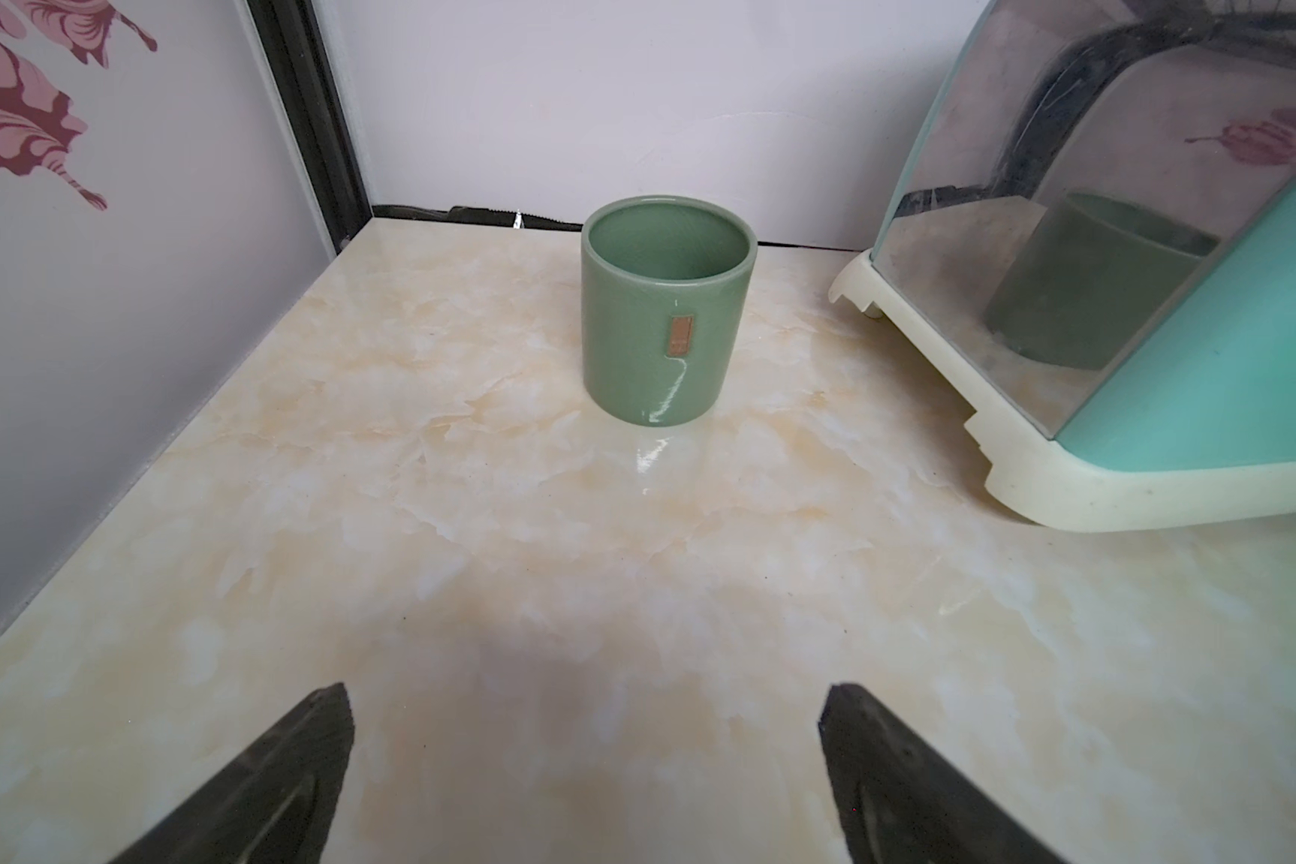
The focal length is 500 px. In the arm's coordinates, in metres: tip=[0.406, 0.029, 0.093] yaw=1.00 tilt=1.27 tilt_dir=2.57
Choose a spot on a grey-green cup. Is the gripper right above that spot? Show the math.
Grey-green cup: at (667, 251)
Where the gripper would land: (579, 817)
Offset right in the image ≈ 0.045 m
Offset up in the image ≈ 0.217 m
Image right, in the arm's axes = (cos(yaw), sin(yaw)) = (cos(1.00), sin(1.00)) = (0.540, 0.841)
Image up, in the arm's axes = (-sin(yaw), cos(yaw)) = (-0.841, 0.540)
Move = offset right * image right + offset up * image up = 0.045 * (0.540, 0.841) + 0.217 * (-0.841, 0.540) = (-0.158, 0.155) m
Target = tip + move = (0.406, 0.029) + (-0.158, 0.155) = (0.248, 0.184) m
Distance to move = sqrt((-0.158)^2 + 0.155^2) = 0.221 m
Lined up (within 0.02 m)? 0.221 >= 0.02, so no
